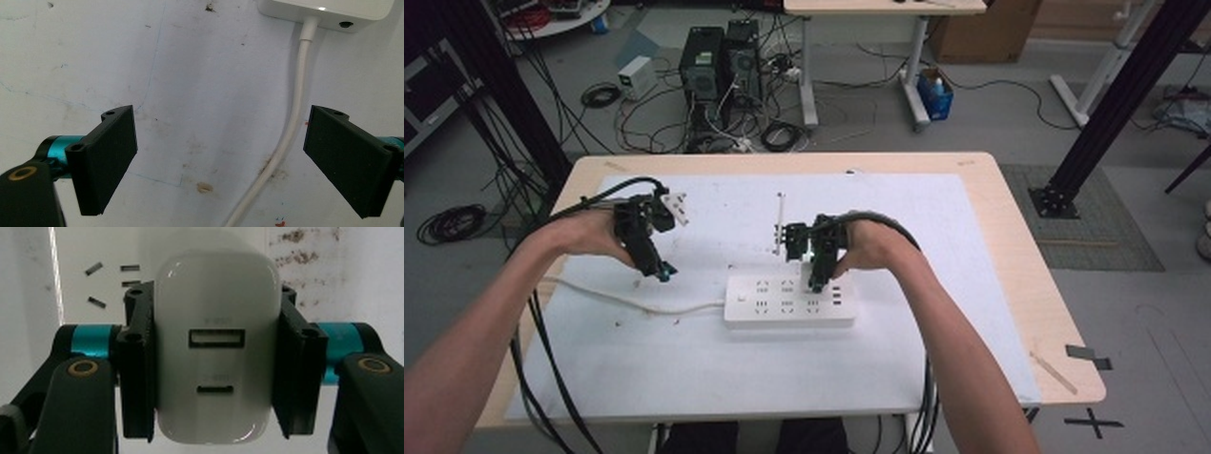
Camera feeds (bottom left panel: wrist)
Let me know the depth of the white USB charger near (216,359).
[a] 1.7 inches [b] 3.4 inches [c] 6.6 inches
[b] 3.4 inches
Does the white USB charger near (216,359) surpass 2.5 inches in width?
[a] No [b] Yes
[a] No
